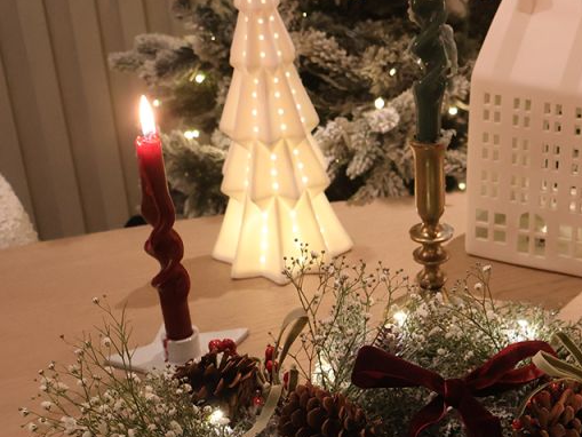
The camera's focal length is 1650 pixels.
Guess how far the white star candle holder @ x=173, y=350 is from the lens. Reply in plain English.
Roughly 1.25m.
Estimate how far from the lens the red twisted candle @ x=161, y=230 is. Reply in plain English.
It's about 1.21m away.
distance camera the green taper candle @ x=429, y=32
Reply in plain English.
1.23m or so.
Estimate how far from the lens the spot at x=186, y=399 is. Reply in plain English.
Maybe 1.13m.
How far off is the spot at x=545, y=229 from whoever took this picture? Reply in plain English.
The spot at x=545, y=229 sits about 1.41m away.
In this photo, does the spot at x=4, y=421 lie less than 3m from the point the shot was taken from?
yep
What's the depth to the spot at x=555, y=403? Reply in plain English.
1.10m, roughly.
